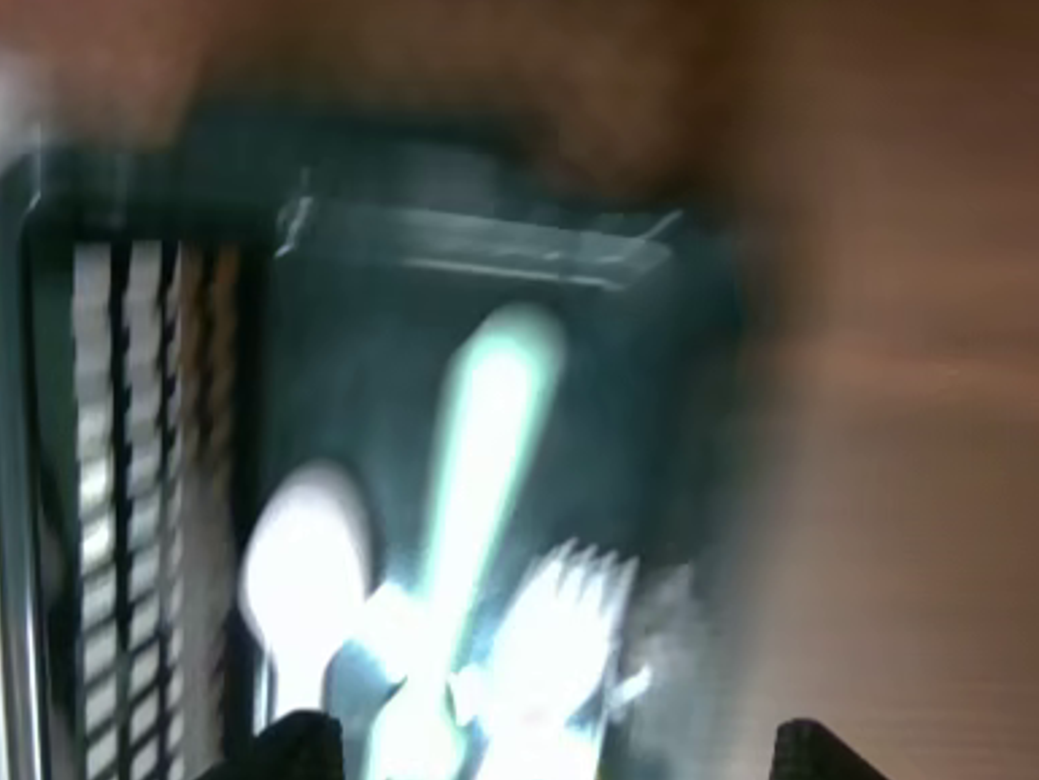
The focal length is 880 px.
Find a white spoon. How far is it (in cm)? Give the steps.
Pixel: (303, 570)
Edges: (241, 592), (365, 592)
Size in the image = 365 − 241 = 124 px
True size ≈ 3.9 cm
Depth = focal length × true size / size in the image = 880 × 3.9 / 124 = 27.7 cm
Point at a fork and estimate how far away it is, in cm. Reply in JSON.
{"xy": [508, 363], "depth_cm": 24.3}
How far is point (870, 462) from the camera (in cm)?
24.0
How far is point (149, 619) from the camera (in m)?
0.253
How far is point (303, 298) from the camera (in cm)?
24.4
